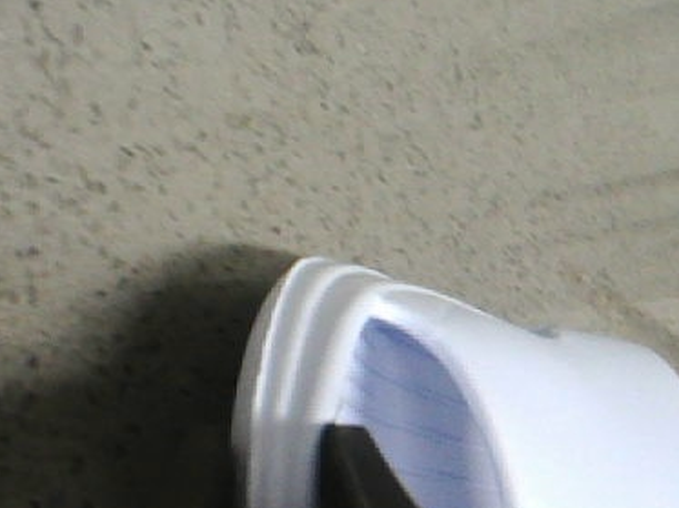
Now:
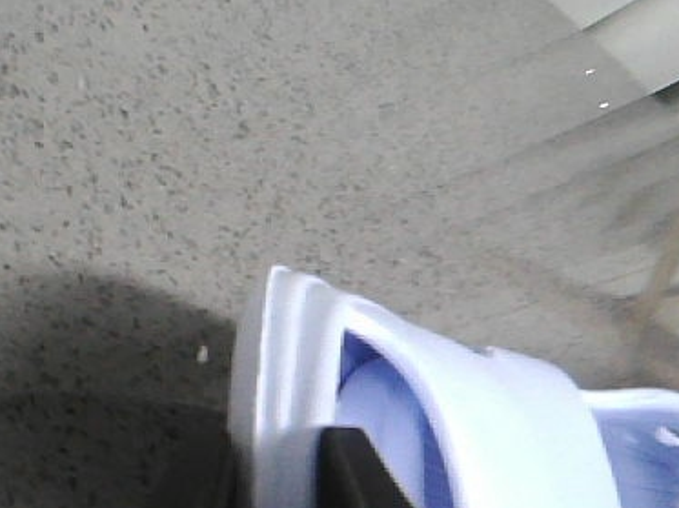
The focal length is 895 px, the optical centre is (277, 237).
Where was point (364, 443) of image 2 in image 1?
on the gripper
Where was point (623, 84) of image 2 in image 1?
out of view
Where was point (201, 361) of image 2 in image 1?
hidden
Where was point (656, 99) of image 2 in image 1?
out of view
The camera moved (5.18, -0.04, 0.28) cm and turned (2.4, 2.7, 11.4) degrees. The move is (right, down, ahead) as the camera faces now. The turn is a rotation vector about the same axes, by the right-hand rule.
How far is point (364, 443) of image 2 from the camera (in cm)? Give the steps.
In image 1: it moves with the camera, so can't triangulate
Estimated depth ≈ 10.8 cm
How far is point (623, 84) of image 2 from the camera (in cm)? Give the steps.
In image 1: out of view, so can't triangulate
Estimated depth ≈ 73.3 cm
